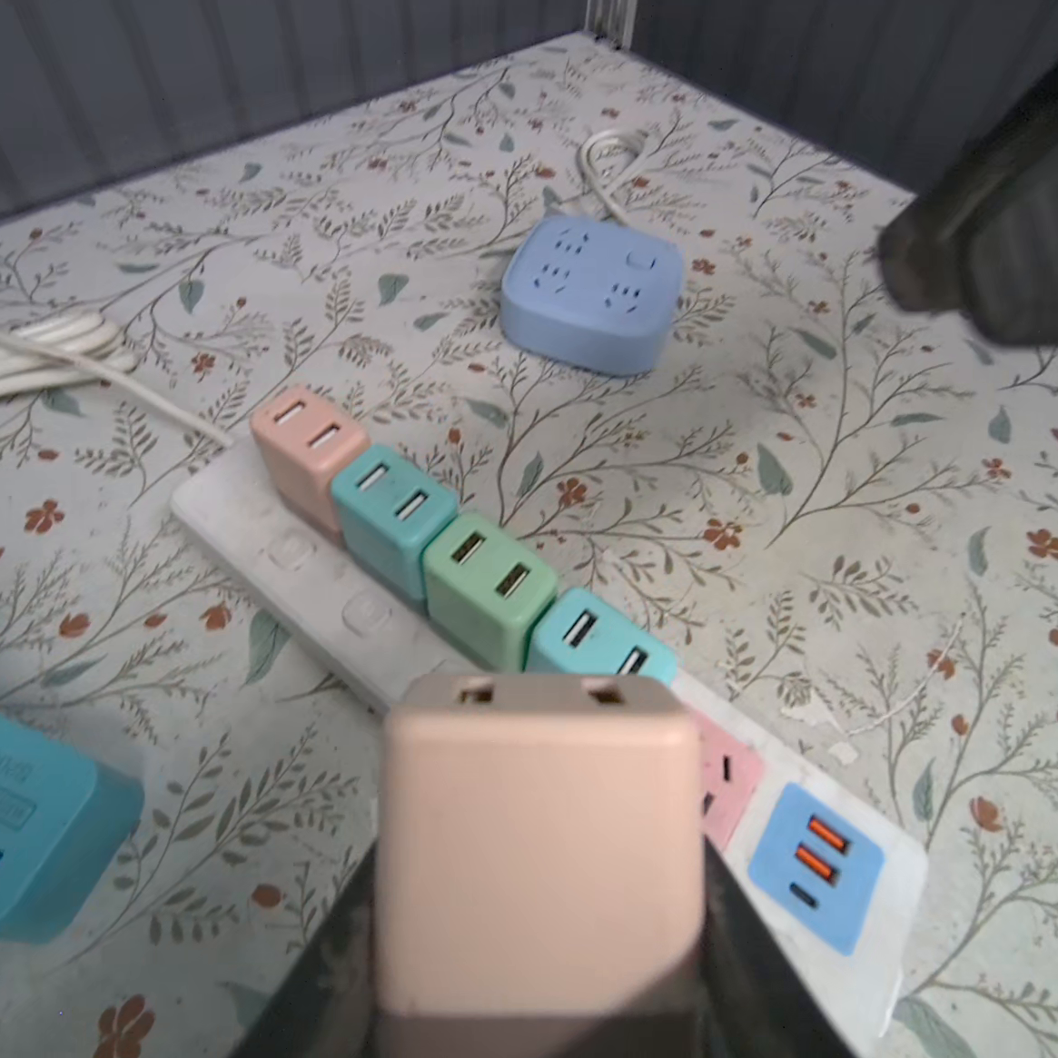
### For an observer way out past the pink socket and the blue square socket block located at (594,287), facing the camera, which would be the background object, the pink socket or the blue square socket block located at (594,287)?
The pink socket.

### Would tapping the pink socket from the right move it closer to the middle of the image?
Yes.

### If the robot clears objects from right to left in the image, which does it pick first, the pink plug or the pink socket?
The pink socket.

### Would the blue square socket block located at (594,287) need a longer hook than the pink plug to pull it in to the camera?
Yes.

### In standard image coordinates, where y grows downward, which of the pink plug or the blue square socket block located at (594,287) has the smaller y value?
The blue square socket block.

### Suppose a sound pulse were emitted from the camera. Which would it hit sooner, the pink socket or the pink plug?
The pink plug.

